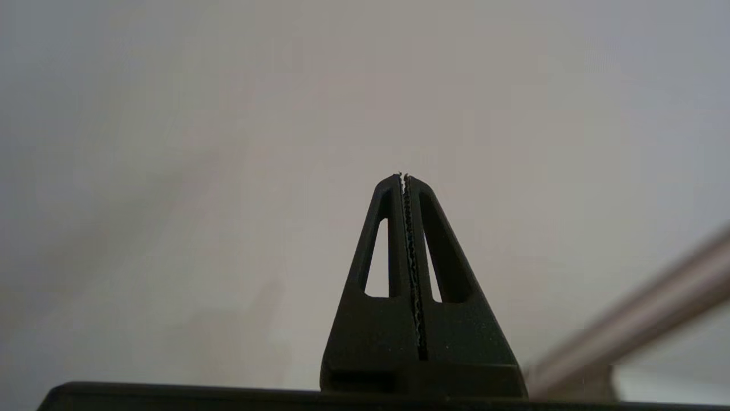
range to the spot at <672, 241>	374 mm
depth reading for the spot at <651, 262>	402 mm
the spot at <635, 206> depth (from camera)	353 mm
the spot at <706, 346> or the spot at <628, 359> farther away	the spot at <628, 359>
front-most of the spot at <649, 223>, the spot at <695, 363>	the spot at <649, 223>
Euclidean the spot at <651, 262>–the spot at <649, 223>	70 mm
